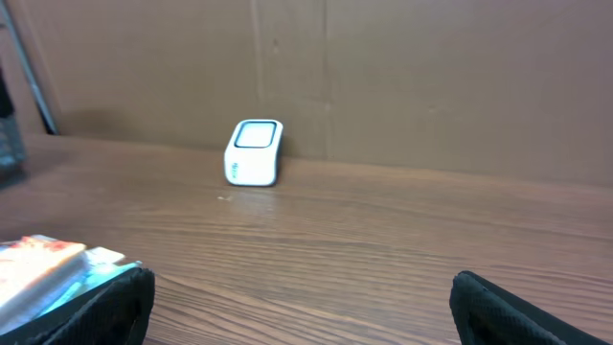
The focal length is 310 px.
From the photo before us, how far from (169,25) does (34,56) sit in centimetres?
46.2

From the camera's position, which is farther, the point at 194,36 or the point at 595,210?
the point at 194,36

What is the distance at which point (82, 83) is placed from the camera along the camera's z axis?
0.793 meters

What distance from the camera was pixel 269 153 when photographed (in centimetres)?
52.7

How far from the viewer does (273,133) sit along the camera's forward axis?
0.567 m

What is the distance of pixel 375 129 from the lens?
592mm

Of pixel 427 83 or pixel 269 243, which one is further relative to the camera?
pixel 427 83

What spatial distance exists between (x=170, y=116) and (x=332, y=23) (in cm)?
44.1

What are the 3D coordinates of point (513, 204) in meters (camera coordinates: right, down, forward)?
(0.321, 0.051, 0.471)

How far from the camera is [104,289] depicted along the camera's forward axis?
7.5 centimetres

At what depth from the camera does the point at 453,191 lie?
51.6 centimetres

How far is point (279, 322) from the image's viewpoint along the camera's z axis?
0.975ft

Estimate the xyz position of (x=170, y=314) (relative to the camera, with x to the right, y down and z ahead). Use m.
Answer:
(-0.134, 0.144, 0.310)

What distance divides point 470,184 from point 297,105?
1.149ft

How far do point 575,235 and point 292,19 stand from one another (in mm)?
539

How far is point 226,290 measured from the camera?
1.101 feet

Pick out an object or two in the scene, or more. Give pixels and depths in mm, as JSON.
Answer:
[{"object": "brown cardboard wall", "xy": [431, 77], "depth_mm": 522}]

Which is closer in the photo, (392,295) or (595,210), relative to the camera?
(392,295)
